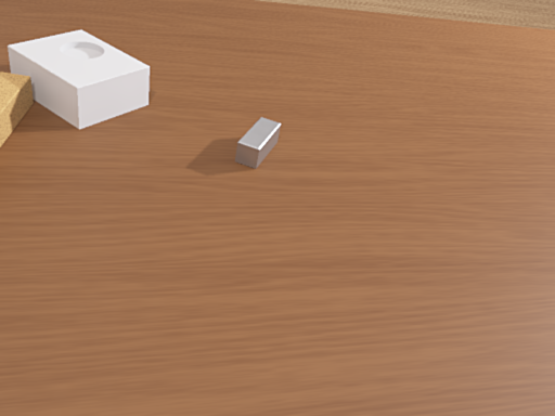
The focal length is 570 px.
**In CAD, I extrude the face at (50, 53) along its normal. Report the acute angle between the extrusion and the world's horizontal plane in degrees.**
90

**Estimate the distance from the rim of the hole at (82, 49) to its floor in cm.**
0.6

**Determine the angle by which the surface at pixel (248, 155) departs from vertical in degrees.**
0

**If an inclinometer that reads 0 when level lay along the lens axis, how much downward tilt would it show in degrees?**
37

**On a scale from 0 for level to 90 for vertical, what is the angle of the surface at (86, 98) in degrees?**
90

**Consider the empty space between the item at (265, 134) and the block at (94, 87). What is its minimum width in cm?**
10.6

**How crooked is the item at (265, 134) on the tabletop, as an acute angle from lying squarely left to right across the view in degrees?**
70

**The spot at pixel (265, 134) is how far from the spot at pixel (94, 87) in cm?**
14.3

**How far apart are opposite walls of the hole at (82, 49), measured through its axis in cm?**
3.7

